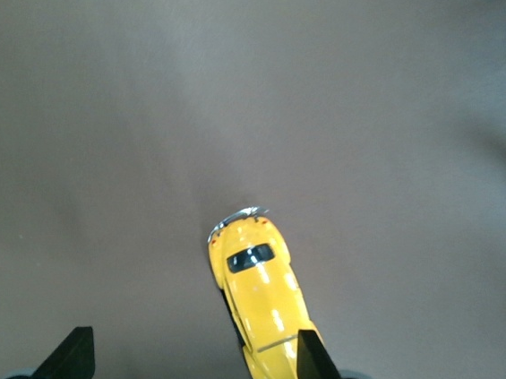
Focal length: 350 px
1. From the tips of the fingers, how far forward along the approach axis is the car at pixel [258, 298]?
0.033 meters.
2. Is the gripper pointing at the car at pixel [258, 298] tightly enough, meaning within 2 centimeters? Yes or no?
No.
